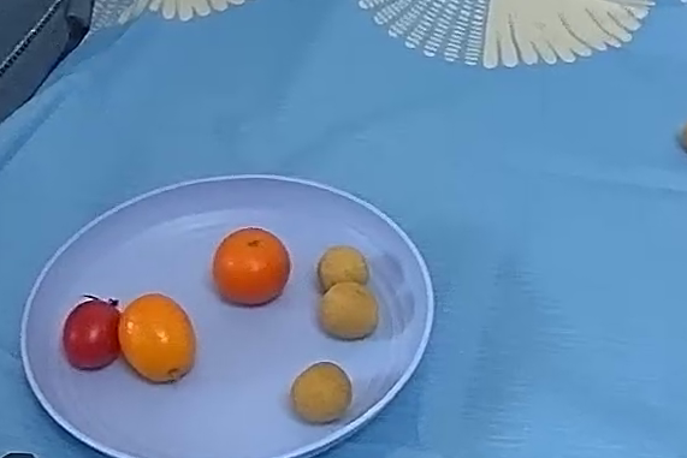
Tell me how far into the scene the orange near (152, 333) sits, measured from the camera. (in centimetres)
Roughly 39.8 cm.
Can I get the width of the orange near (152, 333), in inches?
Roughly 1.4 in.
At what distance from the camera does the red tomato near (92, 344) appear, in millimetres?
Roughly 407 mm.
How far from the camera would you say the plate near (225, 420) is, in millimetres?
Roughly 390 mm.
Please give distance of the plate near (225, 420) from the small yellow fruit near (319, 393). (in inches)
Roughly 1.8 in.
